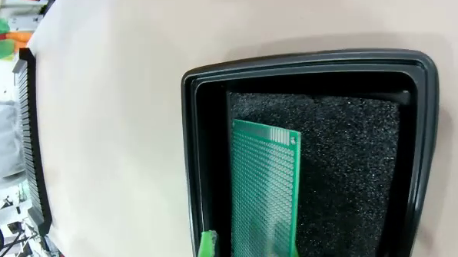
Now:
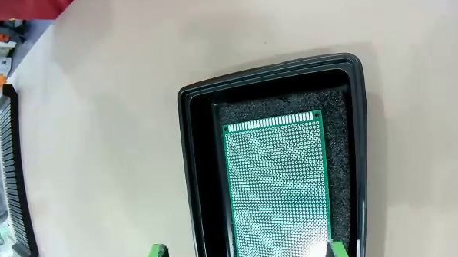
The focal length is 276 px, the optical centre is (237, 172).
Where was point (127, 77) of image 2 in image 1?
[135, 48]
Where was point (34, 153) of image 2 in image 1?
[48, 120]
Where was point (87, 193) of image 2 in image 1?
[94, 171]
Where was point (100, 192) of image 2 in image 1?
[106, 172]
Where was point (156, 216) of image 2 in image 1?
[160, 211]
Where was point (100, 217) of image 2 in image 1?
[106, 198]
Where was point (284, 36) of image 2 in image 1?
[327, 12]
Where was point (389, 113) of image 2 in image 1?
[457, 142]
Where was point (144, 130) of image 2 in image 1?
[151, 113]
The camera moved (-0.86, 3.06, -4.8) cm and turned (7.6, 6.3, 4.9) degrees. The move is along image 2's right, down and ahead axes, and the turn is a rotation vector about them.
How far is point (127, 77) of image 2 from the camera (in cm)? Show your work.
In image 1: (135, 48)
Lens distortion: too large to triangulate
Depth by eye: about 28.7 cm
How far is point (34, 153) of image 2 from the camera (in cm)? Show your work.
In image 1: (48, 120)
Lens distortion: too large to triangulate
Depth by eye: about 48.3 cm
